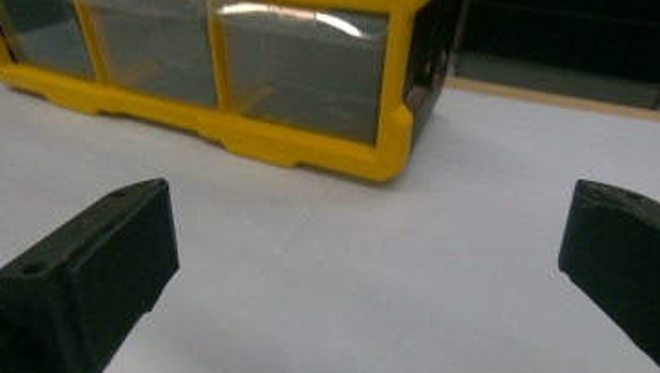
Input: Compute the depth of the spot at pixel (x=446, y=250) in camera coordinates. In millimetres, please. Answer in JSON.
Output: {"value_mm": 217}
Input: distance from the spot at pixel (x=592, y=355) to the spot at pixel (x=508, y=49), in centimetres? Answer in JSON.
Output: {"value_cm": 168.6}
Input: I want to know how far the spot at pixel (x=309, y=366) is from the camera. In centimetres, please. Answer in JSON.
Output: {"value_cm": 16.0}
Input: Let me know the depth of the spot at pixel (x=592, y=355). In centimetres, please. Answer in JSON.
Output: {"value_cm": 16.6}
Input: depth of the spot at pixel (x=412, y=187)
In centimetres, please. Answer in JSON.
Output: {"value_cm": 26.5}
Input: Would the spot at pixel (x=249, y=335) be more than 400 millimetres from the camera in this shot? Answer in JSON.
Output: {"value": false}
